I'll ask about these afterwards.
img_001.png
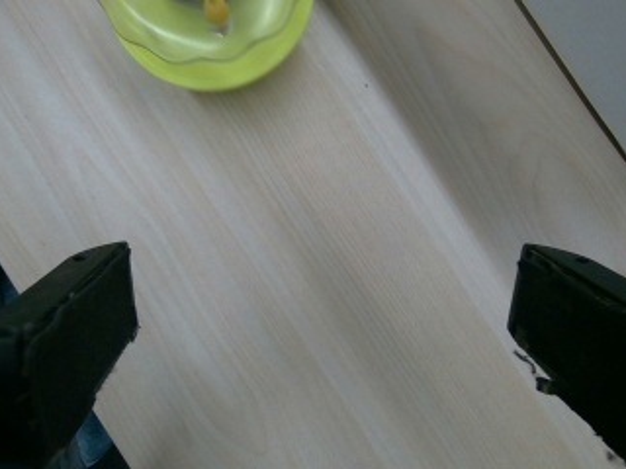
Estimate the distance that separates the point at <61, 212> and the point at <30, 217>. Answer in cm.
approximately 1.6 cm
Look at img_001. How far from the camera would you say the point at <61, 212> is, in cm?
approximately 20.5 cm
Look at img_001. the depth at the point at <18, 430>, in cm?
approximately 5.9 cm
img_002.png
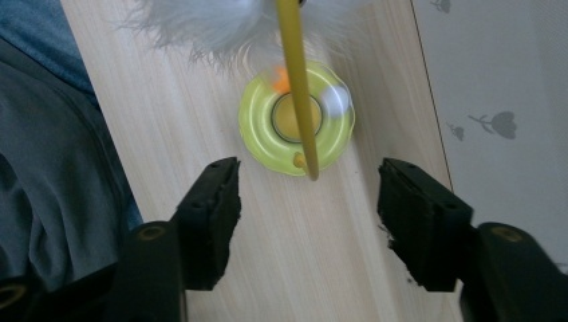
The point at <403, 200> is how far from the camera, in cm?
approximately 8.5 cm
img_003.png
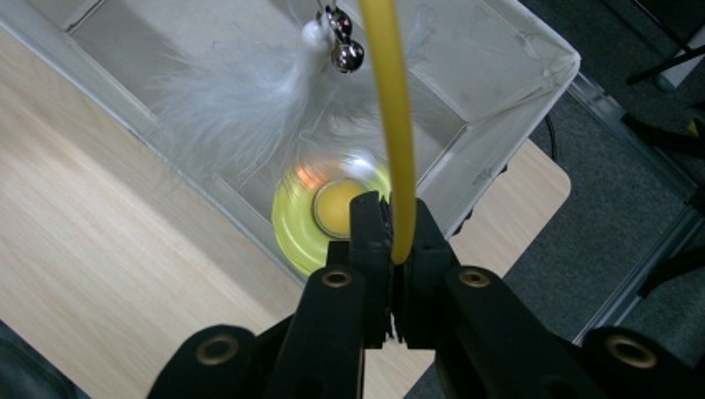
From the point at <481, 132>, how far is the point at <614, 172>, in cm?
approximately 103.2 cm
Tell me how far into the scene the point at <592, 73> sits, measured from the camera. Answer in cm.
approximately 119.3 cm
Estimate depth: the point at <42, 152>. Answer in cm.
approximately 43.4 cm
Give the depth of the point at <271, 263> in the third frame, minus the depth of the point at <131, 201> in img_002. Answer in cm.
14.7 cm
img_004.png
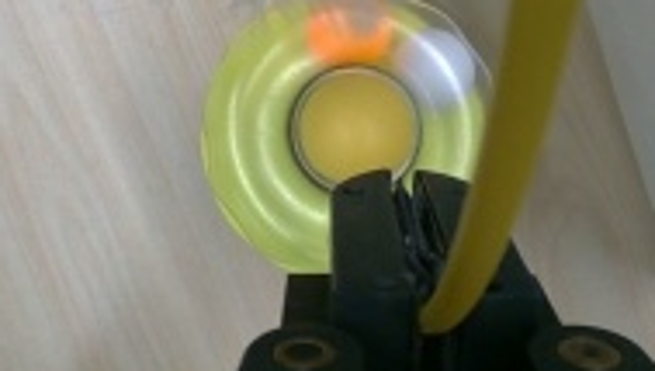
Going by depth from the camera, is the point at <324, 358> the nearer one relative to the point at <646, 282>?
yes
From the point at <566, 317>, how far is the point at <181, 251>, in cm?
approximately 16.3 cm
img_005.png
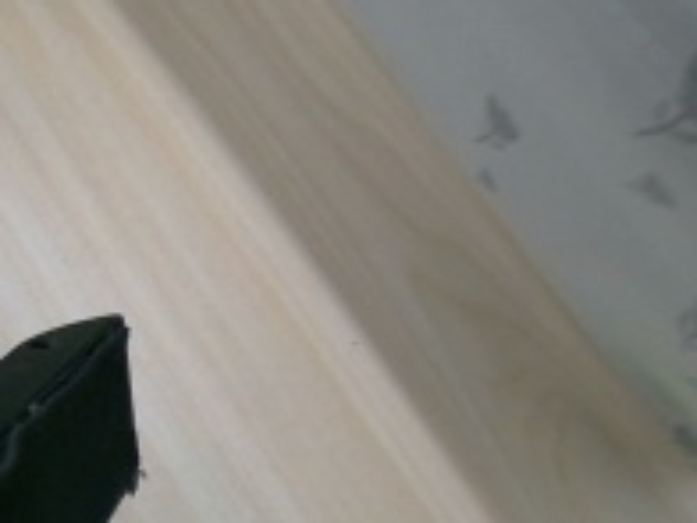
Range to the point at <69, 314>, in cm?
approximately 34.6 cm
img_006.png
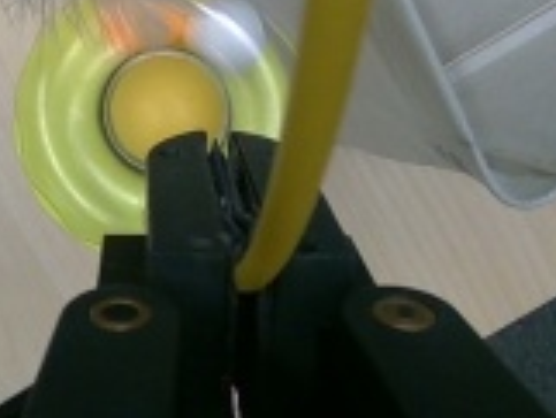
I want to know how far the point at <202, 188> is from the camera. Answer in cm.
approximately 10.0 cm
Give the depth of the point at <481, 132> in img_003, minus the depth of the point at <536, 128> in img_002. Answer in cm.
24.6 cm
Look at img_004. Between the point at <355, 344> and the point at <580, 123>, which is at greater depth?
the point at <580, 123>
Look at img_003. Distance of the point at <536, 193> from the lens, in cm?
approximately 47.9 cm
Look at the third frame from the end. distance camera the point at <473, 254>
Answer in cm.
approximately 7.4 cm
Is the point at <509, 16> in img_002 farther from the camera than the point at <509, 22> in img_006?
no
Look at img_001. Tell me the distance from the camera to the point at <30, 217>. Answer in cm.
approximately 20.4 cm
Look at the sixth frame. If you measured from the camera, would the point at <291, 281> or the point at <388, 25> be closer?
the point at <291, 281>
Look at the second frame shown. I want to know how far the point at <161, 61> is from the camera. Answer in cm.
approximately 25.3 cm
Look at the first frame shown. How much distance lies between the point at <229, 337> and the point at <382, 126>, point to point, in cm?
approximately 12.9 cm
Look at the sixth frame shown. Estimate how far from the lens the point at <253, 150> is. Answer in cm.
approximately 11.8 cm
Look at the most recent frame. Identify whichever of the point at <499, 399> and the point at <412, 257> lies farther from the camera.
the point at <412, 257>
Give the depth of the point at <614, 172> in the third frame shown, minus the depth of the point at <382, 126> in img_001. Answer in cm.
95.2 cm
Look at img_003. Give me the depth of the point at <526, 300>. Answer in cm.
approximately 111.4 cm
